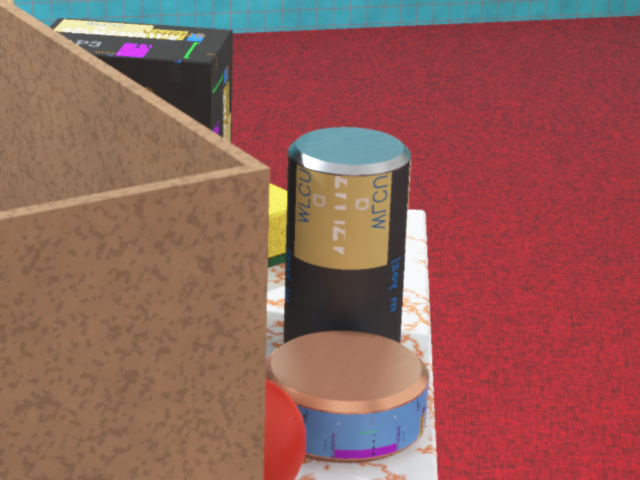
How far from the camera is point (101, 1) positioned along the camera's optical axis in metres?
3.653

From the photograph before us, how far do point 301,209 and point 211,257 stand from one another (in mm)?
299

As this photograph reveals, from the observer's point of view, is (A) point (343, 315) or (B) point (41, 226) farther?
(A) point (343, 315)

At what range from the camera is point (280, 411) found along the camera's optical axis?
0.783 m

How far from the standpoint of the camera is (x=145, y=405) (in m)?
0.612

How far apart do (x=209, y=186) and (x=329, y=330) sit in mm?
335

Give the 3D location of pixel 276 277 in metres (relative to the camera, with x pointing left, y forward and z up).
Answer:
(0.027, 1.043, -0.023)

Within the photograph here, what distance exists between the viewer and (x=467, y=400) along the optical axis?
2.247 m

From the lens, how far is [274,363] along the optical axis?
864 mm

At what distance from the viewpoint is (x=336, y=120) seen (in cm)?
324.8

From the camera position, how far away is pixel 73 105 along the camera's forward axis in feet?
2.398

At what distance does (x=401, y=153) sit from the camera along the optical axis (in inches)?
35.47

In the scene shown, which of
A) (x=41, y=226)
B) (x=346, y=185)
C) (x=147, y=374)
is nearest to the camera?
(x=41, y=226)

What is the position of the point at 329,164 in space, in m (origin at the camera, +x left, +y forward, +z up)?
(-0.005, 0.885, 0.039)

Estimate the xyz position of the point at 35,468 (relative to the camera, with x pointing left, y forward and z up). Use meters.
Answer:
(0.100, 0.596, -0.080)

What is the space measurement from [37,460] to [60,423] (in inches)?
0.60

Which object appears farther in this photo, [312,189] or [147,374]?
[312,189]

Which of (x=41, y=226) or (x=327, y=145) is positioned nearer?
(x=41, y=226)

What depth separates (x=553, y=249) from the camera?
8.905ft

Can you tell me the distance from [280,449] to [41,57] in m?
0.207

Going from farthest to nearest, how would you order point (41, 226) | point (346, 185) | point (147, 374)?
point (346, 185), point (147, 374), point (41, 226)

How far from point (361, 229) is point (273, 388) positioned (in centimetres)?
13.2

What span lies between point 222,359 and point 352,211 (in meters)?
0.278
